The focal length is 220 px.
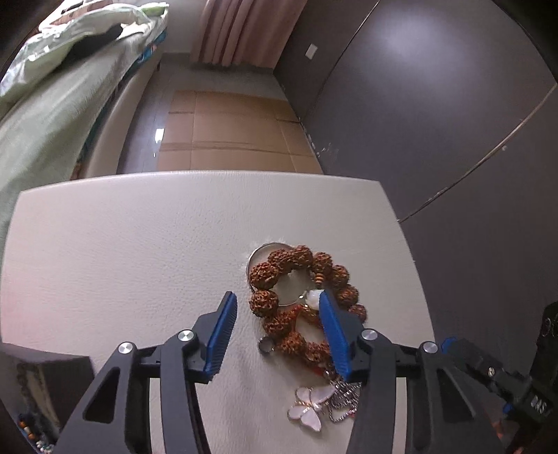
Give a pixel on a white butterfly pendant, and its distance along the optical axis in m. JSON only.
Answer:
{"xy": [309, 409], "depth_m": 0.122}

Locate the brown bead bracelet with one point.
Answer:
(303, 300)

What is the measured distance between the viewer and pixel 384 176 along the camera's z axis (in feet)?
2.06

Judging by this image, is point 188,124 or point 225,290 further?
point 188,124

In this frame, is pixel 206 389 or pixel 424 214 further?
pixel 424 214

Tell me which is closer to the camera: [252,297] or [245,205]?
[252,297]

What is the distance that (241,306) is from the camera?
143 millimetres

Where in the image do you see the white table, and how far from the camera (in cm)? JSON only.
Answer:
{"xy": [140, 244], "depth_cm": 13.2}

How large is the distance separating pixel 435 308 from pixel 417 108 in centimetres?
59.2

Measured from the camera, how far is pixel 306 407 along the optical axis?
4.80 inches

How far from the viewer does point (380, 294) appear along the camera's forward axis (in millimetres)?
187

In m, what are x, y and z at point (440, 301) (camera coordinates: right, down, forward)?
(0.455, 0.176, 0.462)

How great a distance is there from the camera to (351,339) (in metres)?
0.07

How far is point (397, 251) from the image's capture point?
0.721ft

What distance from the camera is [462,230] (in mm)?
400

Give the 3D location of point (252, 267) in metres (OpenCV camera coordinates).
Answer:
(-0.020, 0.021, 0.157)

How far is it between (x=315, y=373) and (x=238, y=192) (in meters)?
0.16

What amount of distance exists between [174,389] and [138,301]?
9.5 centimetres

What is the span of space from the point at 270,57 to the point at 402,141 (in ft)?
3.89

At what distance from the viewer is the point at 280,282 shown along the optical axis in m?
0.16
